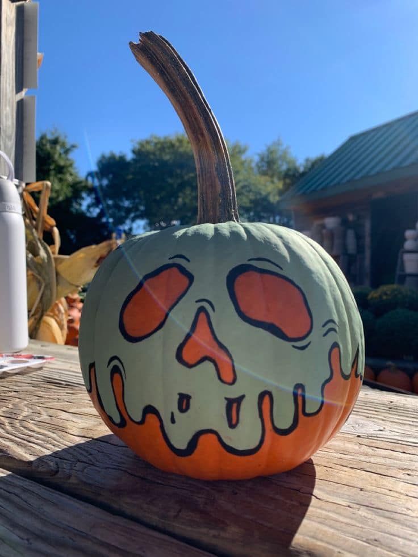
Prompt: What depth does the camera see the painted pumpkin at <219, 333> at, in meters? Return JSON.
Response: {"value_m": 0.497}

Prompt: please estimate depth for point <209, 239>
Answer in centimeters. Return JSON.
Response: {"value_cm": 54.6}

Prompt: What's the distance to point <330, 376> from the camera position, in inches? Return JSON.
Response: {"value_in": 20.4}

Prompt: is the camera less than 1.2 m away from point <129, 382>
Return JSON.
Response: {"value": true}

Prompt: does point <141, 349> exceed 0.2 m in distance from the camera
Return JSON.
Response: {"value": true}

